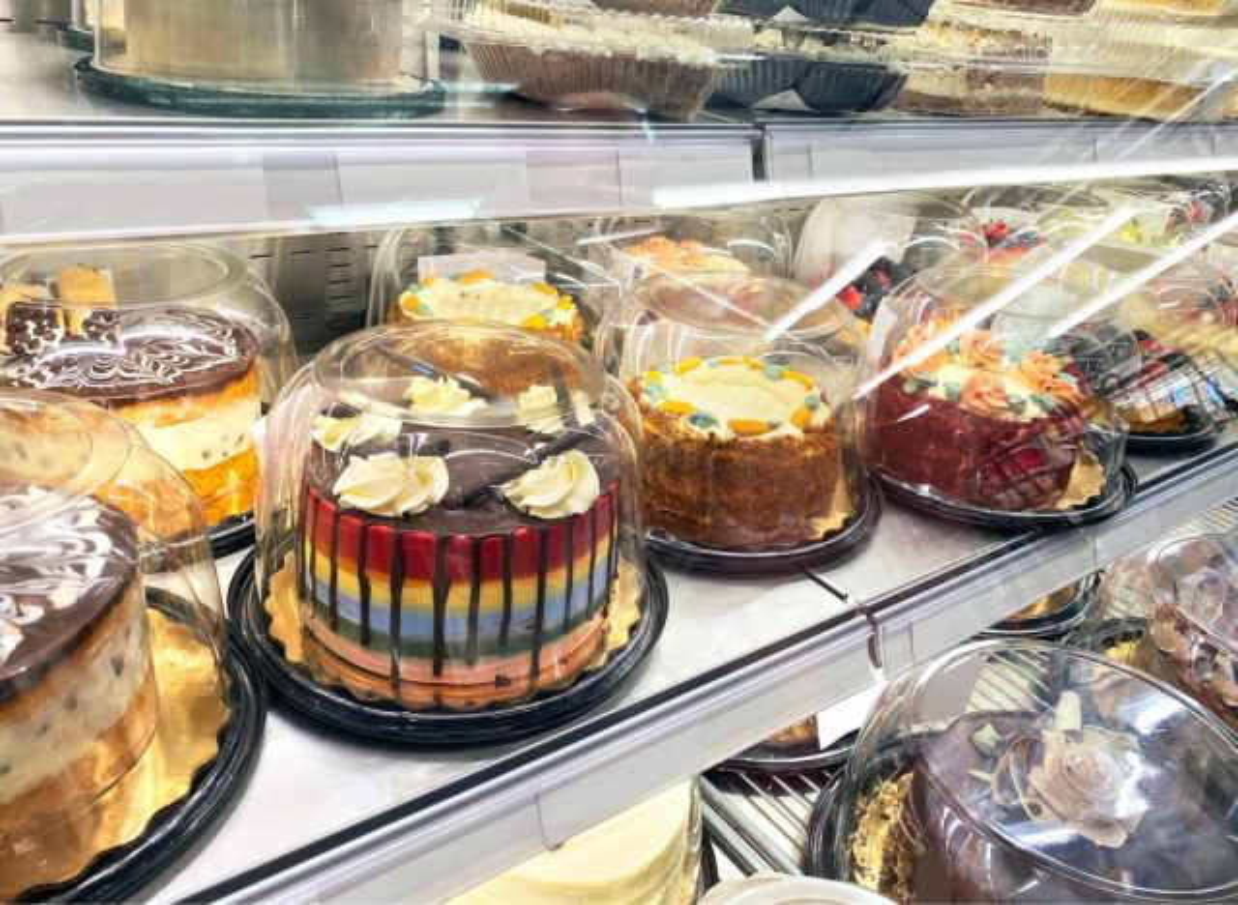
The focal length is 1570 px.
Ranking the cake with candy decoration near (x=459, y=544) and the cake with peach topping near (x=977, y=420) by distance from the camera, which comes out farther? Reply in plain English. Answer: Farther: the cake with peach topping
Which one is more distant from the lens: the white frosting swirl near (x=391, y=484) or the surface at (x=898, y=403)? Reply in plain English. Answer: The surface at (x=898, y=403) is the farther one.
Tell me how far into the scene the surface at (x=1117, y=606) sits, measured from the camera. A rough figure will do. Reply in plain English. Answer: I'd say 154 cm.
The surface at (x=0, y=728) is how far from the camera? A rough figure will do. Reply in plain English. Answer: Depth: 83 cm.
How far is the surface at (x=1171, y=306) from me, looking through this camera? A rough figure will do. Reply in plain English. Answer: Approximately 165 cm.
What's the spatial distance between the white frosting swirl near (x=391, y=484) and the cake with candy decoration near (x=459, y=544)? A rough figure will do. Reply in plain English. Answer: About 6 cm apart.
